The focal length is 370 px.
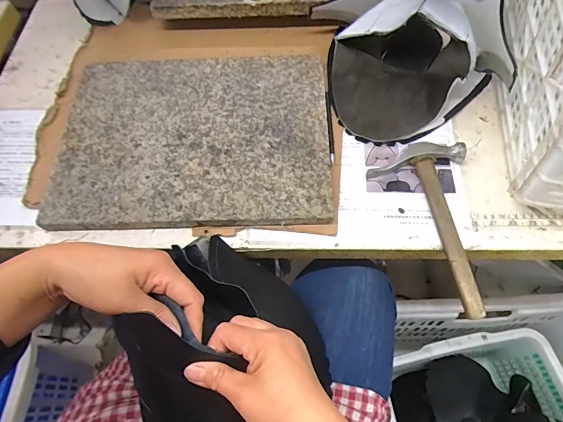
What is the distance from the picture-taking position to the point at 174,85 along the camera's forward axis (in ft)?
1.971

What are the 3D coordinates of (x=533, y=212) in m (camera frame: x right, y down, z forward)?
(0.339, 0.003, 0.498)

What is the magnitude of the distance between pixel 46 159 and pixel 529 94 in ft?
2.207

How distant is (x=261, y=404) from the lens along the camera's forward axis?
0.933 feet

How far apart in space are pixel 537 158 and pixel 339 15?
387 millimetres

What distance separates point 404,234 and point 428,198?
0.207 feet

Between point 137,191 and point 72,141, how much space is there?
0.146m

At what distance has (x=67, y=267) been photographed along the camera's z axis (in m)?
0.301

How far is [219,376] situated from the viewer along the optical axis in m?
0.311

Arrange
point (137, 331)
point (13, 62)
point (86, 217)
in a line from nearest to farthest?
point (137, 331) < point (86, 217) < point (13, 62)

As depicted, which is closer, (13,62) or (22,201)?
(22,201)

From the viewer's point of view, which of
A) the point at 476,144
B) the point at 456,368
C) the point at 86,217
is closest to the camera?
the point at 86,217

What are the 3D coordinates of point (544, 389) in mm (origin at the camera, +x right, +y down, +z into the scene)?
(611, 414, 857)

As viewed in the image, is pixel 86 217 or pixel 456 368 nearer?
pixel 86 217

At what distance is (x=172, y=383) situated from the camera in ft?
1.066

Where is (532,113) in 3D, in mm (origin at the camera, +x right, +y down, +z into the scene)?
(302, -117, 445)

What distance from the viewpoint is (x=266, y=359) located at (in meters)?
0.298

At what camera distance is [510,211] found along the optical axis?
19.73 inches

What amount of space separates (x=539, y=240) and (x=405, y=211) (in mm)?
172

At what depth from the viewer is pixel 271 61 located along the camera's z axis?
614mm

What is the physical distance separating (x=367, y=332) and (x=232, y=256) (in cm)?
20.9

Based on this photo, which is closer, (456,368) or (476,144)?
(476,144)

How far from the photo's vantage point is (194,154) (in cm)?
53.6
